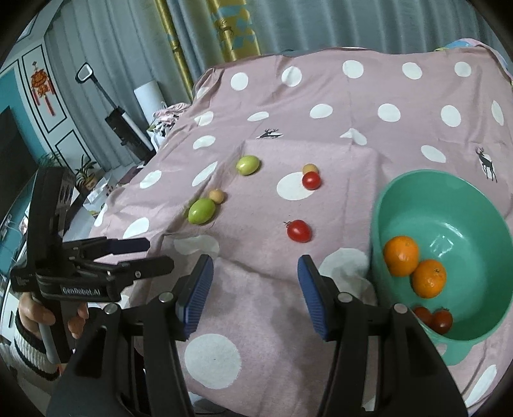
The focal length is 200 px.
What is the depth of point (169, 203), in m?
0.357
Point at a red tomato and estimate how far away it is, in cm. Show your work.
Location: (298, 230)
Endpoints: (287, 233), (310, 229)
Size in the image = √((310 − 287)² + (233 − 229)²) = 23 px
True size ≈ 2.9 cm
Distance = focal length × true size ÷ size in the image = 200 × 2.9 ÷ 23 = 25.2 cm
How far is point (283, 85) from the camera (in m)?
0.545
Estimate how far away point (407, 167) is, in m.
0.286
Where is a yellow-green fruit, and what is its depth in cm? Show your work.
Location: (248, 164)
Endpoints: (238, 171), (257, 158)
Size in the image = √((257 − 238)² + (171 − 158)²) = 23 px
True size ≈ 4.4 cm
Distance = focal length × true size ÷ size in the image = 200 × 4.4 ÷ 23 = 38.3 cm
